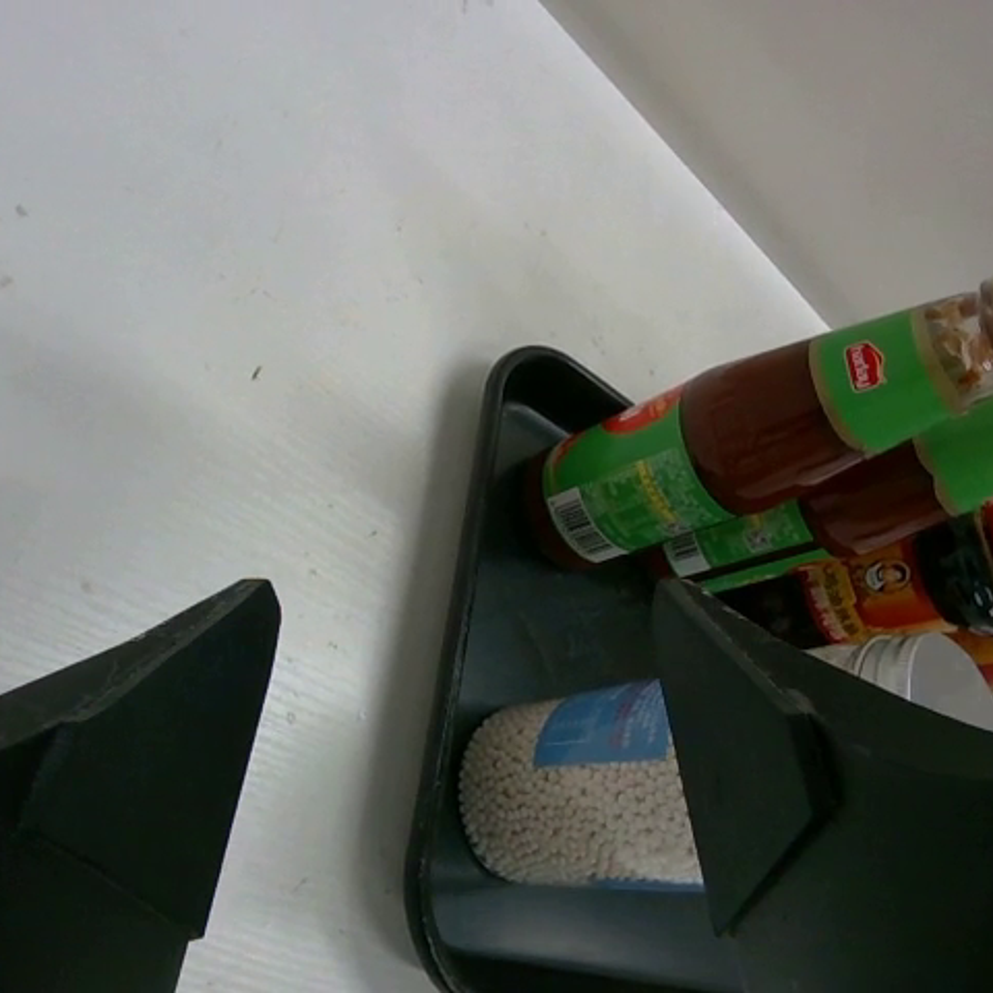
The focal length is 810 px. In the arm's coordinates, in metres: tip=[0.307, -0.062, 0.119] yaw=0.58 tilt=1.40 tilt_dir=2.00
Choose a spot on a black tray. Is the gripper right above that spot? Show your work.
Black tray: pixel (536, 632)
Spot straight below the gripper: (207, 698)
Error right in the picture ~ 0.126 m
Error up in the picture ~ 0.045 m
Picture right, in the arm's axes = (cos(yaw), sin(yaw)) = (cos(0.58), sin(0.58)) = (0.836, 0.548)
Picture up, in the arm's axes = (-sin(yaw), cos(yaw)) = (-0.548, 0.836)
Move = error right * picture right + error up * picture up = 0.126 * (0.836, 0.548) + 0.045 * (-0.548, 0.836) = (0.081, 0.107) m
New position = tip + move = (0.307, -0.062) + (0.081, 0.107) = (0.388, 0.045) m
Distance to move = sqrt(0.081**2 + 0.107**2) = 0.134 m
Lined up (within 0.02 m)? 0.134 >= 0.02, so no
